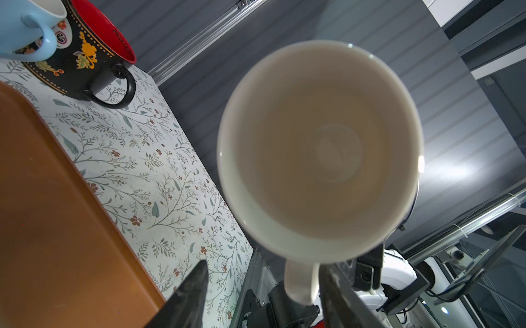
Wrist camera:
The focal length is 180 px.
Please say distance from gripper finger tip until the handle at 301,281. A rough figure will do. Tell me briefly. Distance from the claw tips to the handle at 301,281 is estimated at 2 centimeters.
